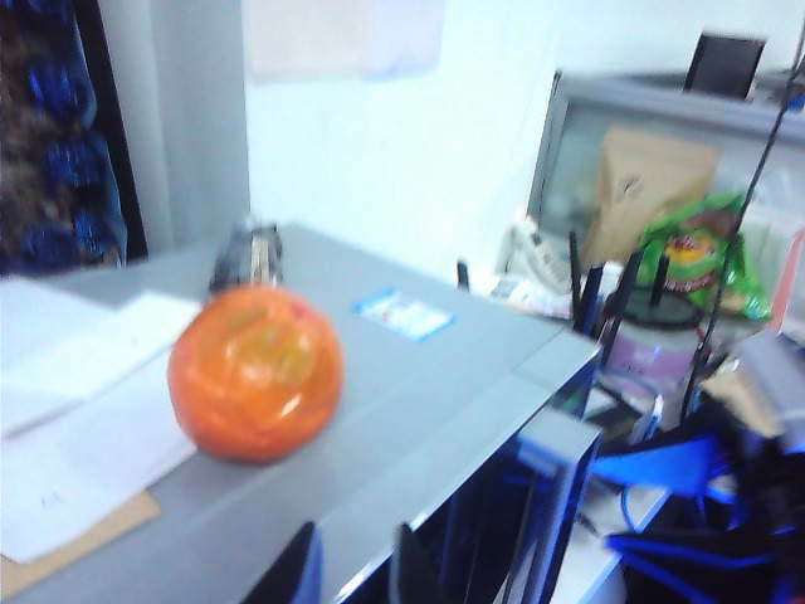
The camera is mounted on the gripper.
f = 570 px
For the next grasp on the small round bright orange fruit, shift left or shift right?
Left.
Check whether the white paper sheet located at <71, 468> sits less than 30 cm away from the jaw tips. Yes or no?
Yes
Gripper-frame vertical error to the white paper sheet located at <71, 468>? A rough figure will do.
Down by 10 cm.
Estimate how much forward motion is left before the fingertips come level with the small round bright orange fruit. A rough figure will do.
12 cm.
